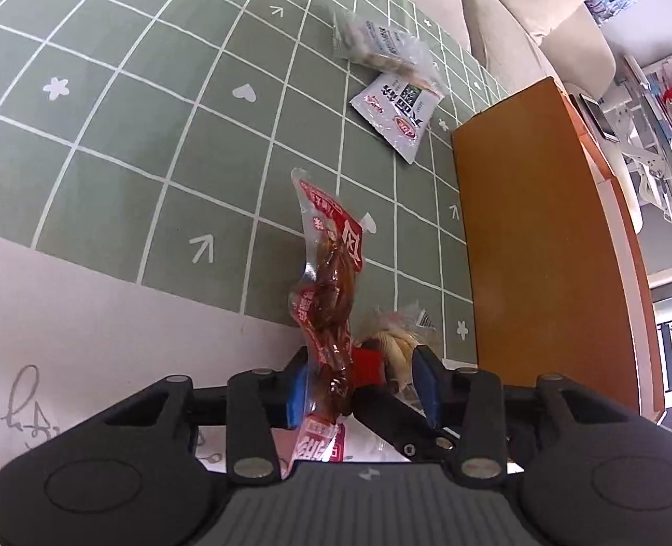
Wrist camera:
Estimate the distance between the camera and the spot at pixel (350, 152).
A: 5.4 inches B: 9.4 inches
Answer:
B
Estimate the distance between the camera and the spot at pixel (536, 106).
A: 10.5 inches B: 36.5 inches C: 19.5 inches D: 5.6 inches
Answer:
A
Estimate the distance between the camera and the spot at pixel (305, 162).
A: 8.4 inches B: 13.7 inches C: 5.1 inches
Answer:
A
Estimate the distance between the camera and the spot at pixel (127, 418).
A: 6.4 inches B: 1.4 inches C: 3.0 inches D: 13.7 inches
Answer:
C
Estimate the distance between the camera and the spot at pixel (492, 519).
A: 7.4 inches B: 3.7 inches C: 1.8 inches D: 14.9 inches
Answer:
C
